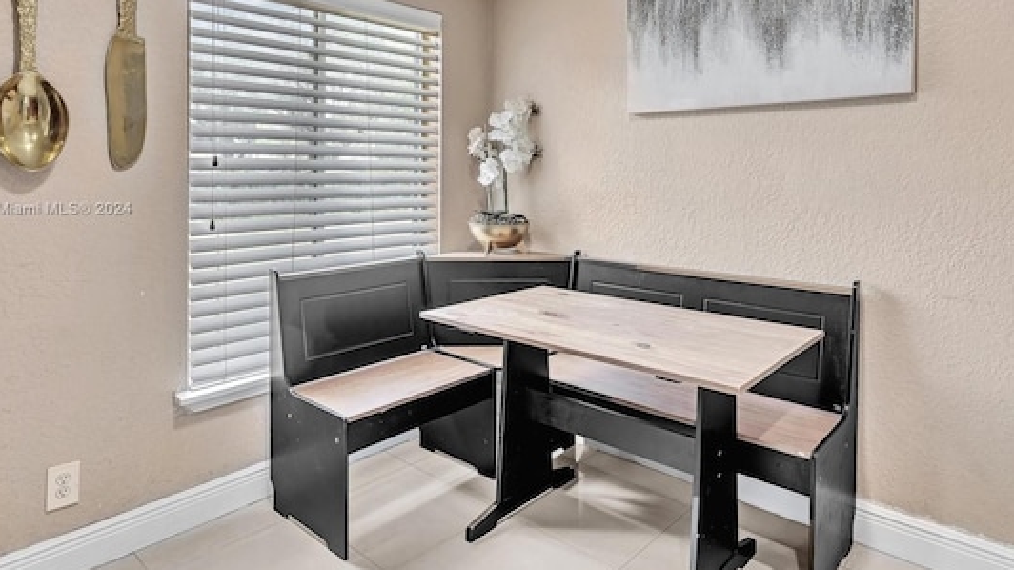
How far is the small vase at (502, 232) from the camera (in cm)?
297.1
